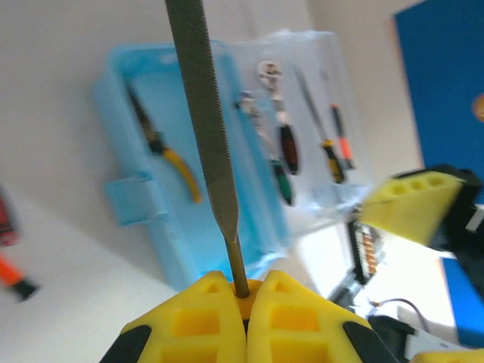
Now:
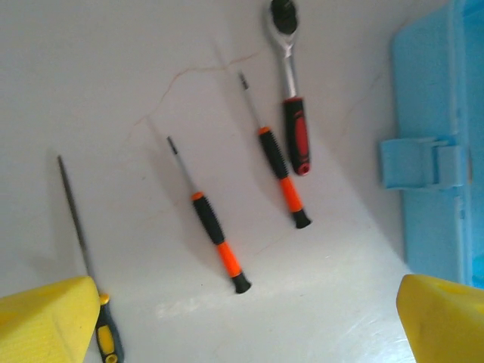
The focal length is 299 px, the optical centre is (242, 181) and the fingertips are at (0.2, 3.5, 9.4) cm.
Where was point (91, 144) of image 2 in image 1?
out of view
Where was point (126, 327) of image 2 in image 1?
out of view
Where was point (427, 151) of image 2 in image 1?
[137, 187]
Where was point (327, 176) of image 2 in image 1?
[51, 234]
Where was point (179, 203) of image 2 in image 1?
out of view
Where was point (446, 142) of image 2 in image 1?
[143, 178]
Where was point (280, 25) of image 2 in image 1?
out of view
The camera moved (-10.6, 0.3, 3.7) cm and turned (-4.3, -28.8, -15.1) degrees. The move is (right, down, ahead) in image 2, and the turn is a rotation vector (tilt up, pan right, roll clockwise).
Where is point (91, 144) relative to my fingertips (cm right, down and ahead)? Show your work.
In image 1: out of view, so can't triangulate
Estimated depth ≈ 22.3 cm
Right of the camera ≈ -11.4 cm
Down from the camera ≈ -2.7 cm
From the fingertips = (right, down, depth) − fingertips = (-11.4, -2.7, 22.3) − (0.2, 3.5, 9.4) = (-11.6, -6.2, 12.9) cm
Between the fingers? no
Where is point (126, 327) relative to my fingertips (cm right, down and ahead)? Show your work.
In image 1: out of view, so can't triangulate
Estimated depth ≈ 24.3 cm
Right of the camera ≈ -9.5 cm
Down from the camera ≈ 12.1 cm
From the fingertips = (right, down, depth) − fingertips = (-9.5, 12.1, 24.3) − (0.2, 3.5, 9.4) = (-9.7, 8.6, 14.9) cm
Between the fingers? no
